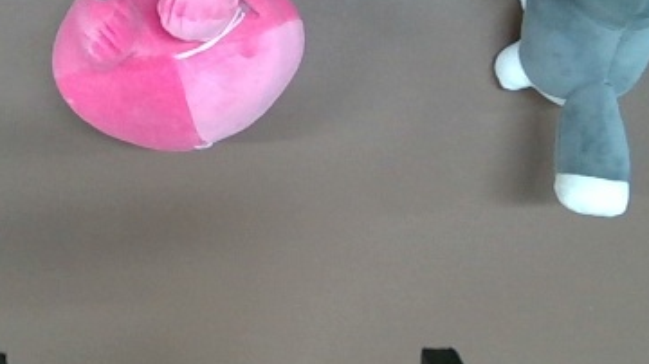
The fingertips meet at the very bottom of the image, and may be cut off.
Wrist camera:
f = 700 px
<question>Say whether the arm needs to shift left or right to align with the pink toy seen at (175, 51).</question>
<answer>left</answer>
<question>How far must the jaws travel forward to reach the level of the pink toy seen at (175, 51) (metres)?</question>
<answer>roughly 0.310 metres</answer>
